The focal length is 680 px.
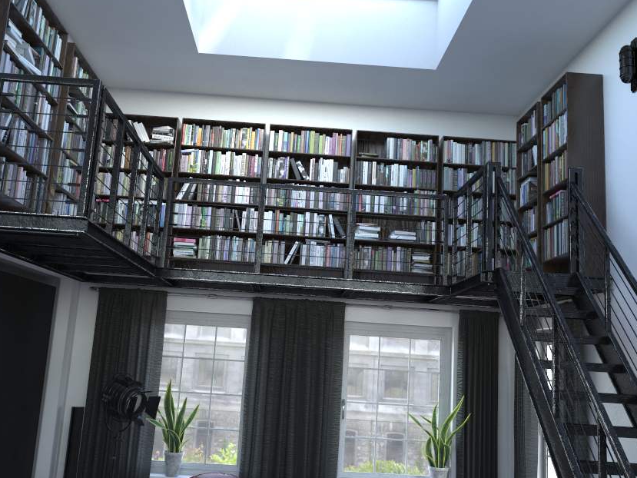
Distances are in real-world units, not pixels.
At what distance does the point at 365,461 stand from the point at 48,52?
477 cm

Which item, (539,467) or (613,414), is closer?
(613,414)

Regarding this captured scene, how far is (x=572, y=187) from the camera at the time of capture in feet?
16.8

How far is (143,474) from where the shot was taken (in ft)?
21.4

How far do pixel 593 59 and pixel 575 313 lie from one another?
2243mm

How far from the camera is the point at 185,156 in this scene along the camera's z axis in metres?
6.92

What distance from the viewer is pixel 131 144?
6953mm

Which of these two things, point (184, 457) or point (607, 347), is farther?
point (184, 457)

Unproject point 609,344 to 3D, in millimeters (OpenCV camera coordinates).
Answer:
(1871, 678, 4416)

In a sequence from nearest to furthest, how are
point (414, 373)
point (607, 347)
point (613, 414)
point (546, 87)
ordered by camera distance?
point (607, 347), point (613, 414), point (546, 87), point (414, 373)

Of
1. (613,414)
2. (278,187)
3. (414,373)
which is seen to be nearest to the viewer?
(613,414)

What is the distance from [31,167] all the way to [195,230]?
88.9 inches

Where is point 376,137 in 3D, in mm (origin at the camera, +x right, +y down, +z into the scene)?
(617, -1077, 7183)

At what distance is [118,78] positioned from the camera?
7001 millimetres

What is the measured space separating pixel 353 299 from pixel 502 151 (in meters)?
2.18

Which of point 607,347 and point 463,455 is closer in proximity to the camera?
point 607,347

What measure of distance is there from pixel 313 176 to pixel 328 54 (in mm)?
1250

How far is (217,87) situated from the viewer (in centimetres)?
708

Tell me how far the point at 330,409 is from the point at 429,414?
3.50 feet

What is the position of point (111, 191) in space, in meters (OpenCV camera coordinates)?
(-1.38, -0.32, 4.51)

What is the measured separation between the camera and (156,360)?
22.0 feet

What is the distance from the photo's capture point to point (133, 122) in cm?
696

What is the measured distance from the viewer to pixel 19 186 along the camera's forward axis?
4.54 meters
